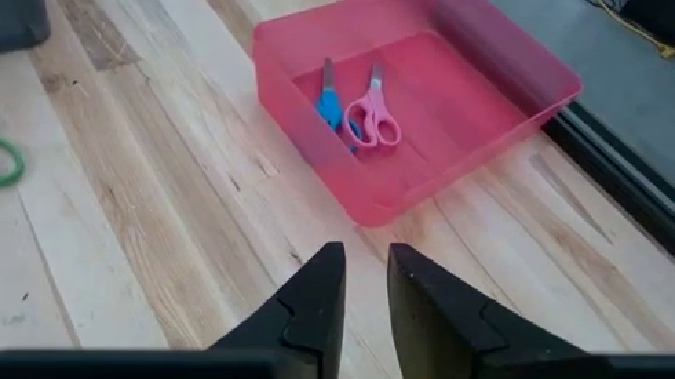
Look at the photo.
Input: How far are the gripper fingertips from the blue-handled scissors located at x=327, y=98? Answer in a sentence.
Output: From the end effector fingertips to the blue-handled scissors located at x=327, y=98 it is 0.319m.
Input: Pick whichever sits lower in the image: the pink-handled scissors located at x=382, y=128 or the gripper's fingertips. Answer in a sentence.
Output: The gripper's fingertips are lower in the image.
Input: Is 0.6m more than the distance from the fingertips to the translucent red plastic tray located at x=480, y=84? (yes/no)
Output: Yes.
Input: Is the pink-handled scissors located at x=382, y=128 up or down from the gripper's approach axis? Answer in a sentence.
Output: For pointing at the pink-handled scissors located at x=382, y=128, the required vertical shift in the end effector's frame is down.
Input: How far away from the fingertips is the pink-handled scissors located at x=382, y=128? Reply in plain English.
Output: Straight-line range from the fingertips to the pink-handled scissors located at x=382, y=128: 0.315m.
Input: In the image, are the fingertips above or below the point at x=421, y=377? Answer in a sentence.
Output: The fingertips appear above the point at x=421, y=377 in the image.
